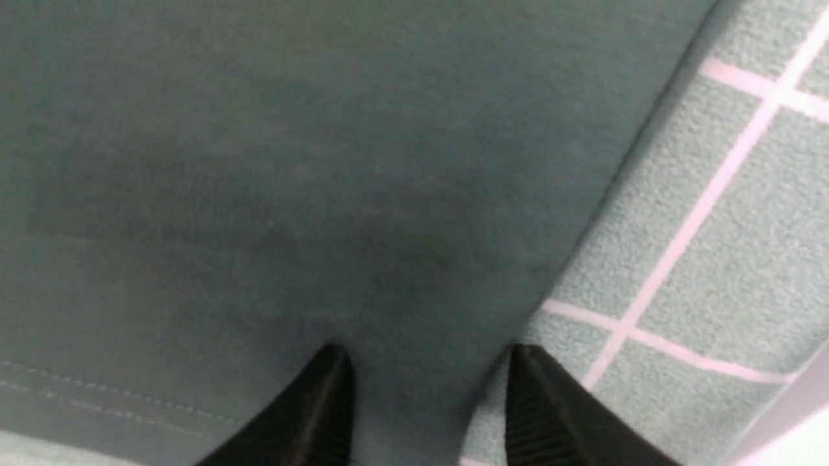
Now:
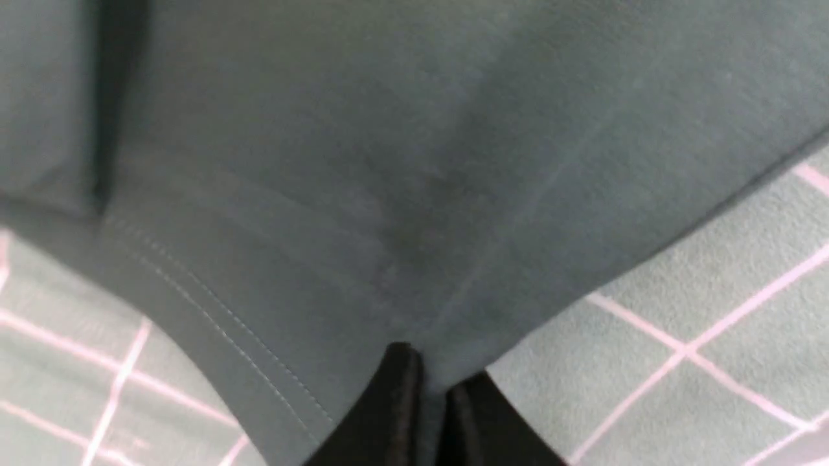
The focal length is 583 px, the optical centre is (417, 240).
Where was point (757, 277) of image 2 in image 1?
[672, 212]
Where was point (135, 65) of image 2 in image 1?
out of view
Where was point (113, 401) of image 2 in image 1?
out of view
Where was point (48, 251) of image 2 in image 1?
out of view
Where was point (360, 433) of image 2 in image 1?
on the gripper
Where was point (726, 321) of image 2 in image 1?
[657, 278]
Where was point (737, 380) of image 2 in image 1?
[699, 350]
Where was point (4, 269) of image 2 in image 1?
out of view
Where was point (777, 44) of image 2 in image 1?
out of view
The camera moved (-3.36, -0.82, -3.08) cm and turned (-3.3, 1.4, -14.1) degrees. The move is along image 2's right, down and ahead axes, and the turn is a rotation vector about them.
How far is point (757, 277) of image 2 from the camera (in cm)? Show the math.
Match in image 1: (672, 212)
Lens distortion: small
Without the rotation = (672, 212) rotated by (3.3, -1.4, 14.1) degrees = (659, 240)
Disparity in x = 659 − 757 = -98 px
Pixels from centre = 659 − 417 = 242 px
Depth = (focal length × move right − pixels from centre × move ahead) / disparity = (583 × (-3.36) − 242 × (-3.08)) / (-98) = (-1958.88 − (-745.36)) / (-98) = -1213.52 / (-98) = 12.4 cm
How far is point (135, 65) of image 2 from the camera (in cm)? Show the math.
Match in image 1: out of view, so can't triangulate
Depth ≈ 11.7 cm
